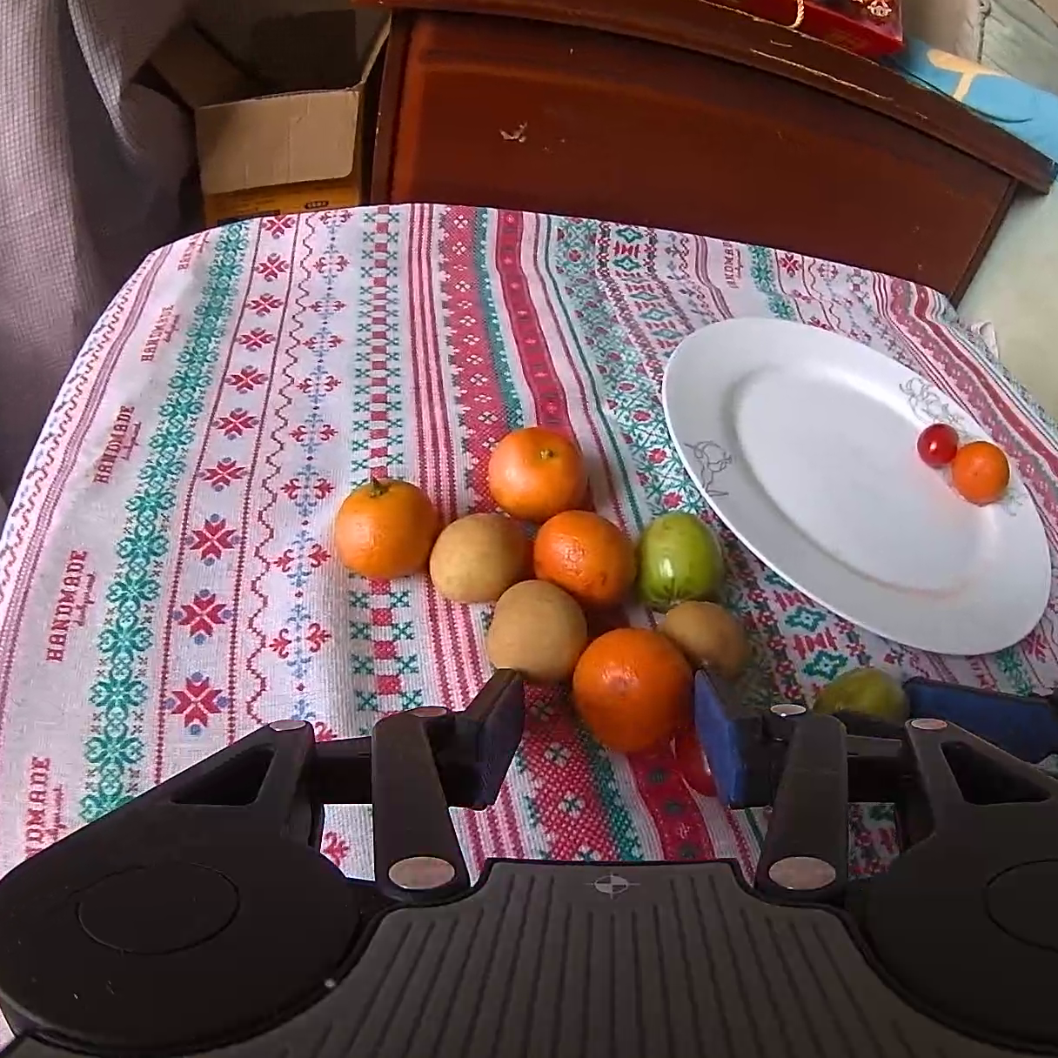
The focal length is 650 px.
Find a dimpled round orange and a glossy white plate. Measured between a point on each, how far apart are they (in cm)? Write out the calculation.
Dimpled round orange: pixel (632, 689), depth: about 16.1 cm
Glossy white plate: pixel (831, 572), depth: about 22.4 cm
Difference across the image: about 7.7 cm
Depth difference = 22.4 - 16.1 = 6.3 cm
Straight-line distance = sqrt(difference across the image^2 + depth difference^2) = sqrt(7.7^2 + 6.3^2) = 9.9 cm
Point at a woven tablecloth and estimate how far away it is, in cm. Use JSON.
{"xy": [265, 450], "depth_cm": 21.0}
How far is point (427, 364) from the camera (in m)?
0.264
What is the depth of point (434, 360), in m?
0.266
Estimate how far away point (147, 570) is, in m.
0.165
